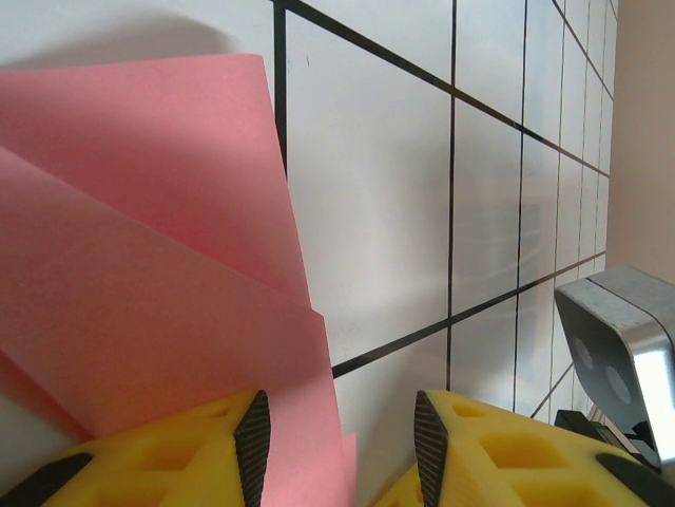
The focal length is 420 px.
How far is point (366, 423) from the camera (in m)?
0.140
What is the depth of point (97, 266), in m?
0.068
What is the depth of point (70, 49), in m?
0.068
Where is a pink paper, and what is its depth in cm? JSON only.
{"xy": [128, 324], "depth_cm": 7.2}
